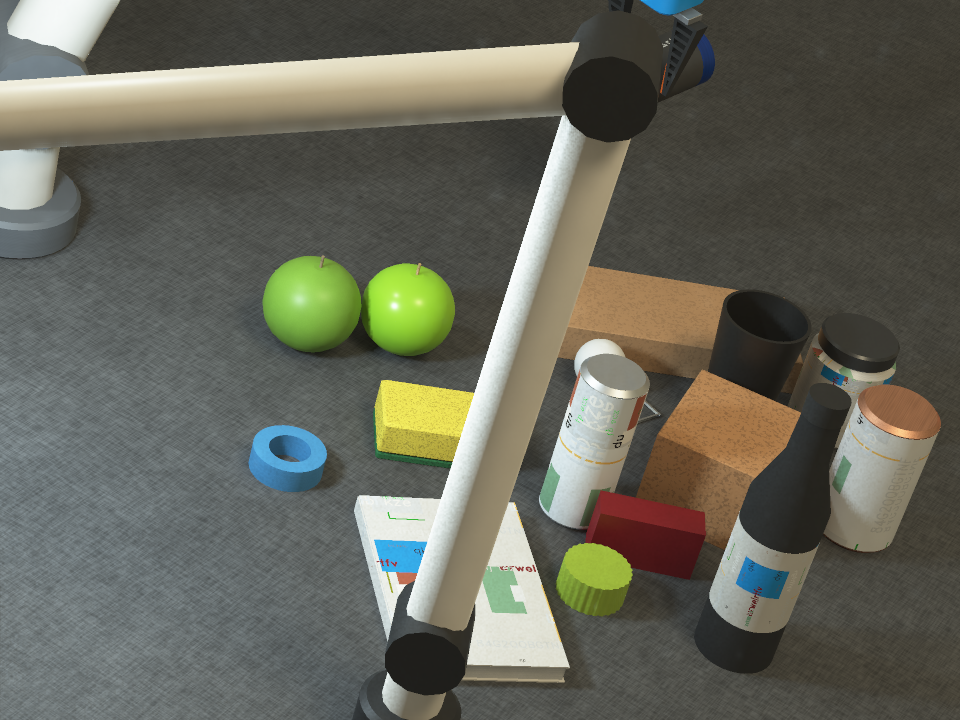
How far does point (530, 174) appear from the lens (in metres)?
2.321

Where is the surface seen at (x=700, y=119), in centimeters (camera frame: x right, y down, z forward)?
(21.8, -23.8, 248.6)

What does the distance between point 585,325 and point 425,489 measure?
9.84 inches

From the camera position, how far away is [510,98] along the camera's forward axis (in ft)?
4.533

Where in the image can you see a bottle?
(773, 542)

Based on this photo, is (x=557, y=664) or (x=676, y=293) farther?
(x=676, y=293)

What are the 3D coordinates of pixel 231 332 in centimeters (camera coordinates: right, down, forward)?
(-19.9, -2.2, 200.8)

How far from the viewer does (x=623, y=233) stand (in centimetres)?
227.4

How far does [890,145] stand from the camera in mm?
2536

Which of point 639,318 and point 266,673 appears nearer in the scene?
point 266,673

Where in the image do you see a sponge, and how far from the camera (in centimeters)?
(419, 423), 191.0 centimeters

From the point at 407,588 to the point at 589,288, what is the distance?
1.794ft

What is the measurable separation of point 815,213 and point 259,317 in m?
0.619

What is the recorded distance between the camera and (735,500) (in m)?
1.901

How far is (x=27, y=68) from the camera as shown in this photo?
1923 millimetres

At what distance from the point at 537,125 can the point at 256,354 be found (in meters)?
0.518

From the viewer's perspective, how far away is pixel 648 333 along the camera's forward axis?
2.087 metres

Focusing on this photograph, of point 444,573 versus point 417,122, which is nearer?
point 417,122

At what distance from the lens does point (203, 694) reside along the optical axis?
1.667 meters
